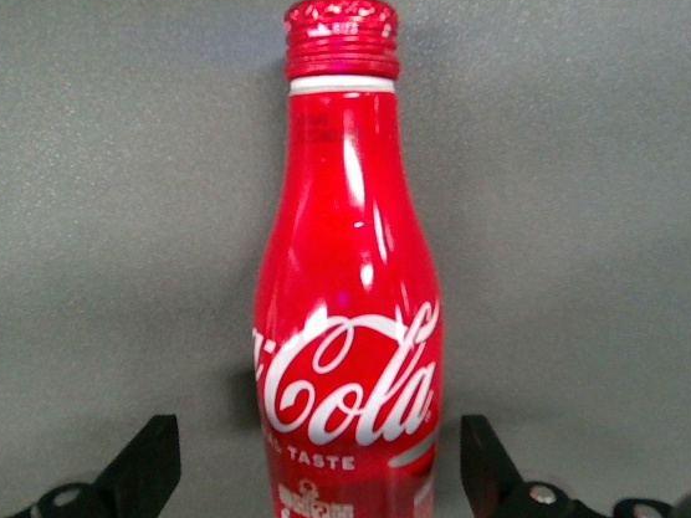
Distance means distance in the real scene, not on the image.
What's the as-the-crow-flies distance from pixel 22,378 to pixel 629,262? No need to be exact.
About 205 mm

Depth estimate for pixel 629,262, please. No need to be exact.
About 155 mm

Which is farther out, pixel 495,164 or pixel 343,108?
Pixel 495,164

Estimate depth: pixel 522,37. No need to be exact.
About 139 mm

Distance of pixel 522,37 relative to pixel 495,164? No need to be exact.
About 37 mm

